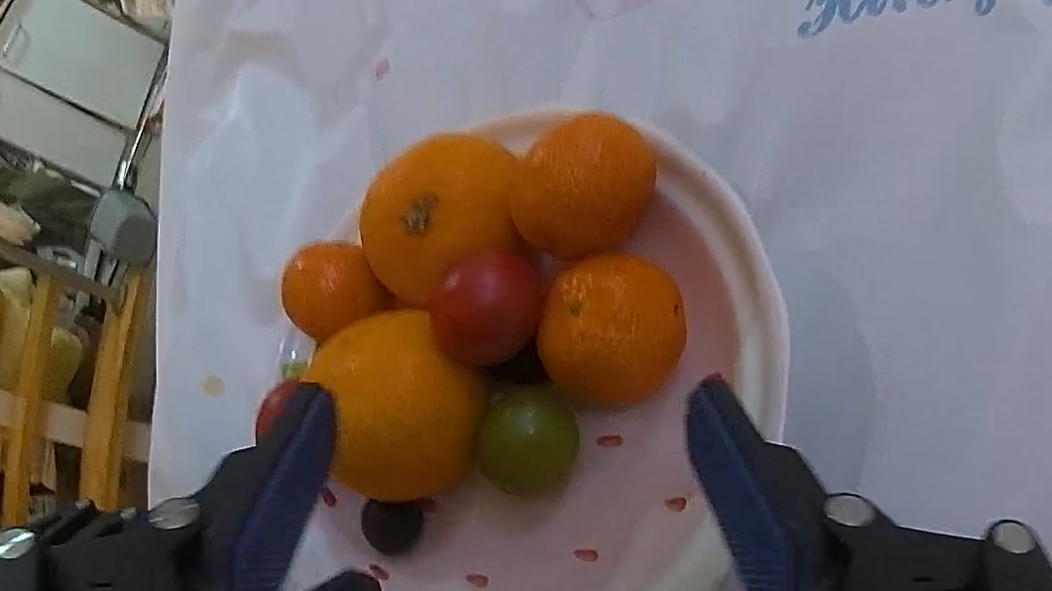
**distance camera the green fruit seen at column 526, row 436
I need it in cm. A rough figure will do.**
About 17 centimeters

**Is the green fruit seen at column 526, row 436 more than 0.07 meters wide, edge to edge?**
No

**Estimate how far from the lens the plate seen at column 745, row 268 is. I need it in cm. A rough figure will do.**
About 15 centimeters

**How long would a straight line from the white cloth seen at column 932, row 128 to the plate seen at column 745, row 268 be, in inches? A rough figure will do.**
About 3 inches

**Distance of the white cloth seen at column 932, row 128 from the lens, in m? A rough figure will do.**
About 0.14 meters

